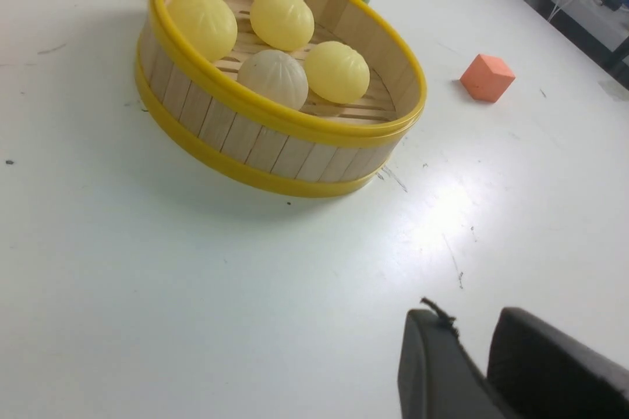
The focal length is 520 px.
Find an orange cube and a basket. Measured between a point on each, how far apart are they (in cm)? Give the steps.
Orange cube: at (487, 79), depth ≈ 57.1 cm
Basket: at (311, 152), depth ≈ 35.0 cm
Gap across the image ≈ 23.4 cm
Depth gap = 57.1 − 35.0 = 22.1 cm
Distance = √(gap across the image² + depth gap²) = √(23.4² + 22.1²) = 32.2 cm
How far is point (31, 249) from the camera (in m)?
0.279
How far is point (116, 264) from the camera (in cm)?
29.2
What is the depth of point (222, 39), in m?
0.384
